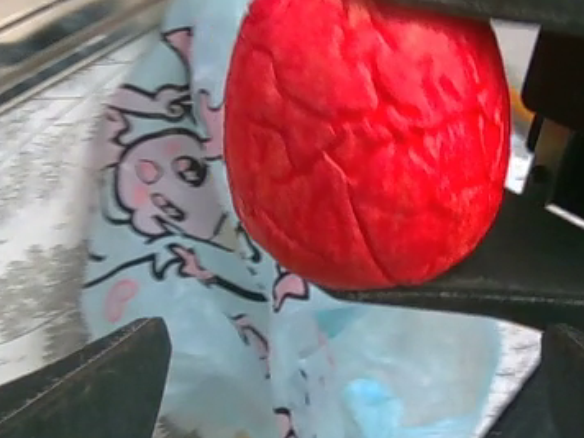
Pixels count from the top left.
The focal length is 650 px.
how far do the fingers have to go forward to get to the bag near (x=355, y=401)
(in millimetres) -> 95 millimeters.
